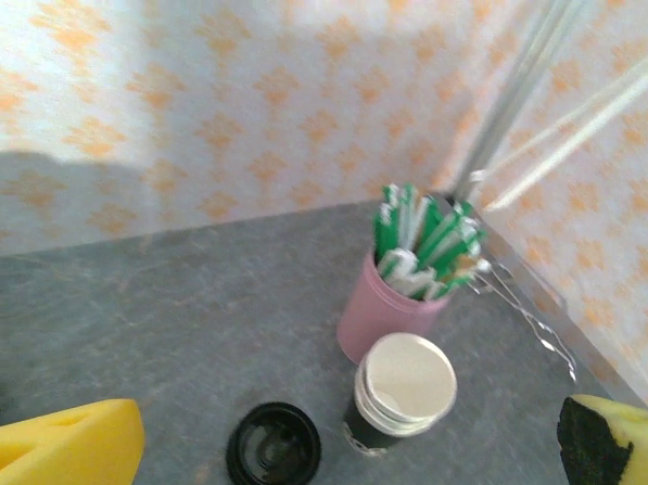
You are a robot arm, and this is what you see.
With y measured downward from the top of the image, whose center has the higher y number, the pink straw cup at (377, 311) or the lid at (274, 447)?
the lid
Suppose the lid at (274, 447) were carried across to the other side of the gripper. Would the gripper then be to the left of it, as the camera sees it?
yes
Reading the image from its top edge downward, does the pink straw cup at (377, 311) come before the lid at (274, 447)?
yes
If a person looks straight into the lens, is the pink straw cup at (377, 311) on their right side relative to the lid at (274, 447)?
no
